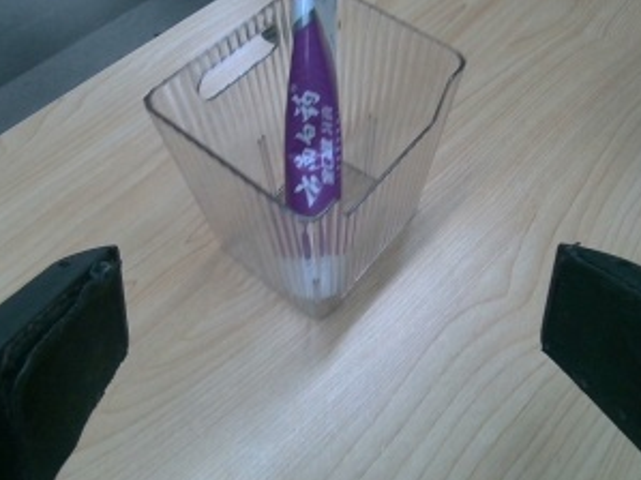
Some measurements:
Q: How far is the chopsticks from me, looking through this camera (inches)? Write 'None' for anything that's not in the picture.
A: None
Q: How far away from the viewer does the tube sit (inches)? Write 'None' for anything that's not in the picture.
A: The tube is at a depth of 8.1 in.
